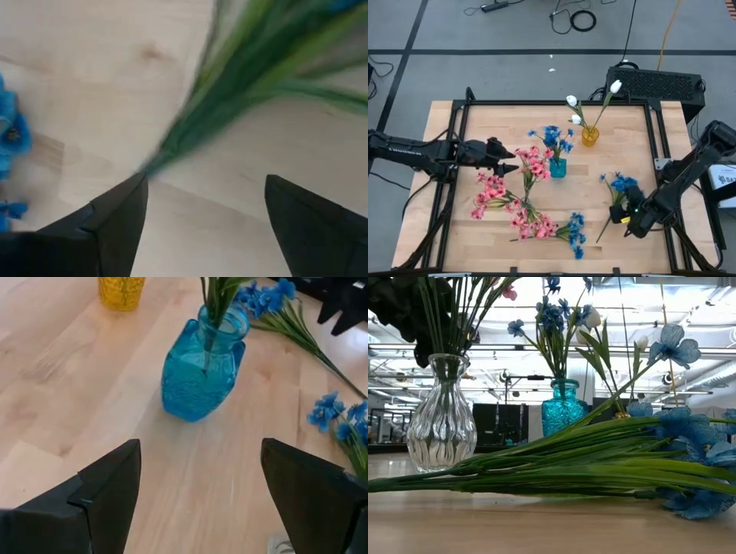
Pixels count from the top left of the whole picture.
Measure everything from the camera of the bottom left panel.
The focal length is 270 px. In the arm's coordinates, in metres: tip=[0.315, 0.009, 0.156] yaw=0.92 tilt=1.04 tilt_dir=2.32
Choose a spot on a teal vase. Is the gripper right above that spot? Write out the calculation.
Teal vase: at (203, 368)
Spot straight below the gripper: (133, 545)
Gap right in the picture ≈ 0.037 m
Gap up in the picture ≈ 0.133 m
Picture right, in the arm's axes = (cos(yaw), sin(yaw)) = (cos(0.92), sin(0.92)) = (0.606, 0.796)
Picture up, in the arm's axes = (-sin(yaw), cos(yaw)) = (-0.796, 0.606)
Move = gap right × picture right + gap up × picture up = 0.037 × (0.606, 0.796) + 0.133 × (-0.796, 0.606) = (-0.083, 0.110) m
Target = tip + move = (0.315, 0.009) + (-0.083, 0.110) = (0.232, 0.119) m
Distance to move = √((-0.083)² + 0.110²) = 0.138 m
Lined up (within 0.02 m)? 0.138 ≥ 0.02, so no
